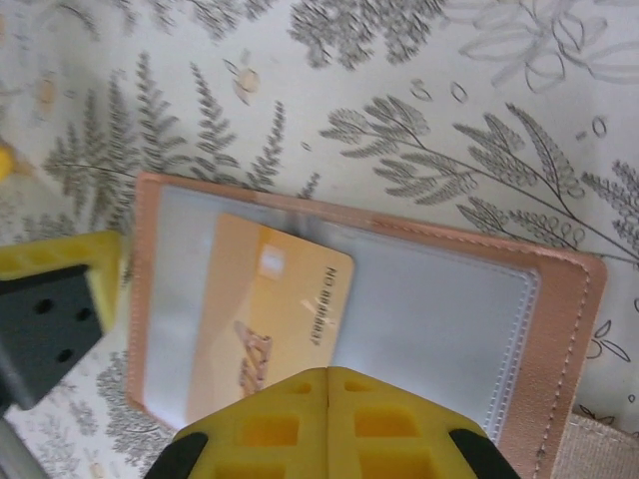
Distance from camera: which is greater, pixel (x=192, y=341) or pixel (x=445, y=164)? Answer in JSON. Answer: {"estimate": "pixel (x=192, y=341)"}
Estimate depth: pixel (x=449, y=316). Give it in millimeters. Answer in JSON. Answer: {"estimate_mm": 111}
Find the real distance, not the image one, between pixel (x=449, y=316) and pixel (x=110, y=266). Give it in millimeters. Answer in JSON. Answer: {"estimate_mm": 127}
